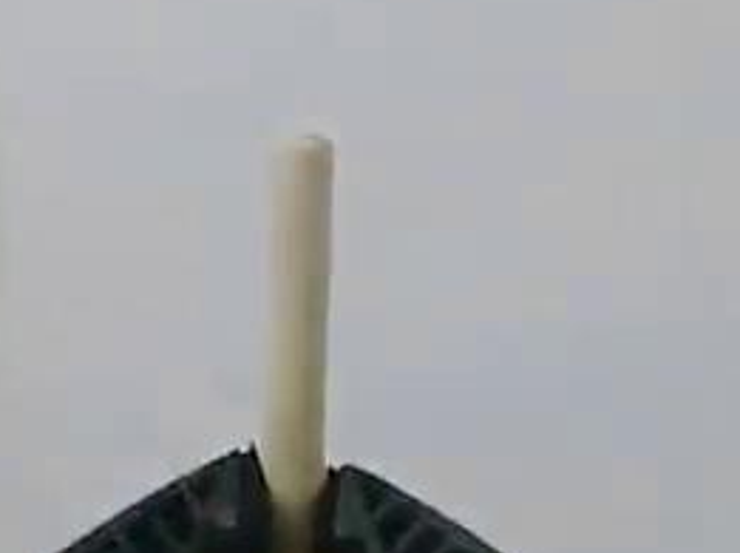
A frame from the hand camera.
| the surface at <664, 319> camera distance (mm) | 408 |
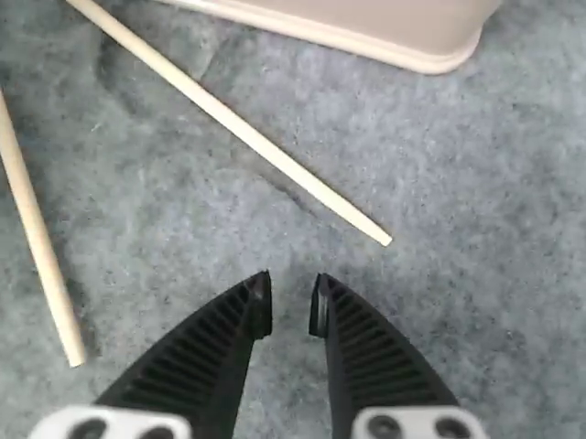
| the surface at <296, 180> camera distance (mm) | 143 |
